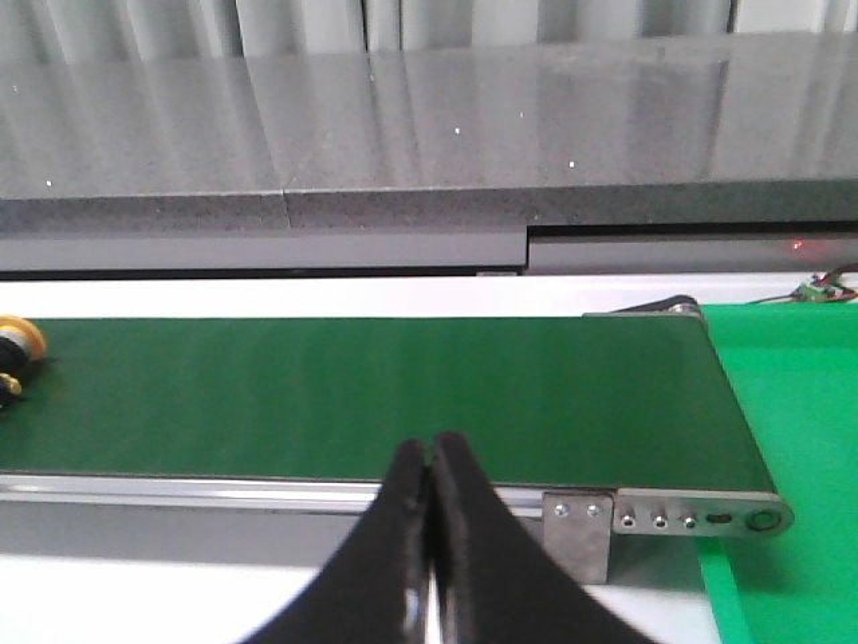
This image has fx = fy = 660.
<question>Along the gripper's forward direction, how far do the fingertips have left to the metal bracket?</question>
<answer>174 millimeters.</answer>
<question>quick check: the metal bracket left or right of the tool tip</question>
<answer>Right.</answer>
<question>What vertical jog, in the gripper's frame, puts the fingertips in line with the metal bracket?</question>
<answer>Down 142 millimeters.</answer>
